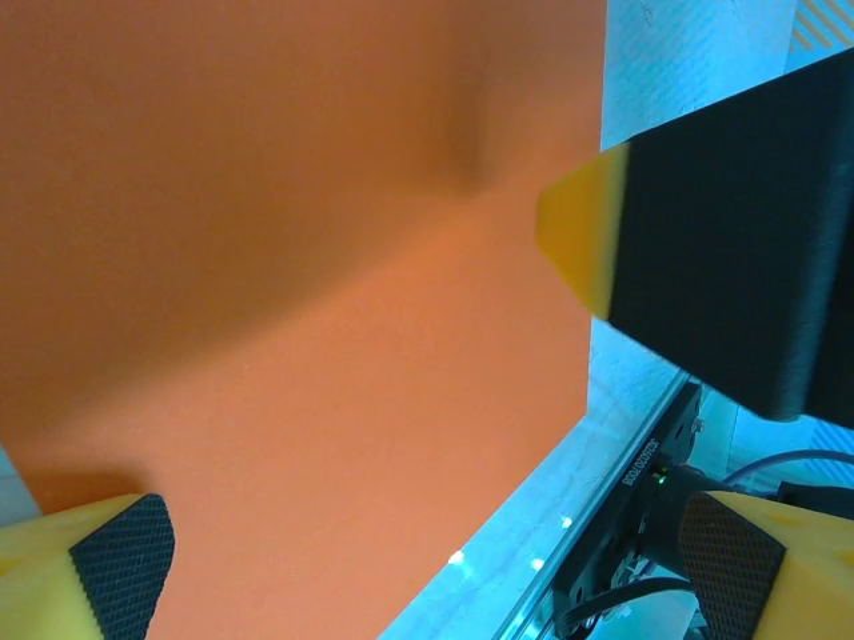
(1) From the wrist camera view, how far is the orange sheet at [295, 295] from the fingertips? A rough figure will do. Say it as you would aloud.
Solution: Two inches.
